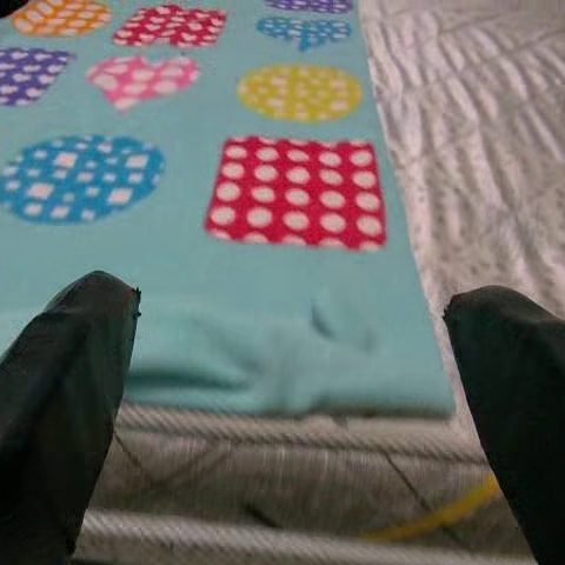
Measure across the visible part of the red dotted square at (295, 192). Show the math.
Physical size ≈ 13.4 cm
Edges: (214, 190), (381, 196)
Apparent size = √((381 − 214)² + (196 − 190)²) = 167 px
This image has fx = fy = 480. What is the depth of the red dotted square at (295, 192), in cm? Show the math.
Depth = focal length × physical size ÷ apparent size = 480 × 13.4 ÷ 167 = 38.5 cm
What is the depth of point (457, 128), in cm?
47.2
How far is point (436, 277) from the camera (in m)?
0.328
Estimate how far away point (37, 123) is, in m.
0.449
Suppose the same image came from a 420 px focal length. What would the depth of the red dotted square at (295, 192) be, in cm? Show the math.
Depth = focal length × physical size ÷ apparent size = 420 × 13.4 ÷ 167 = 33.7 cm
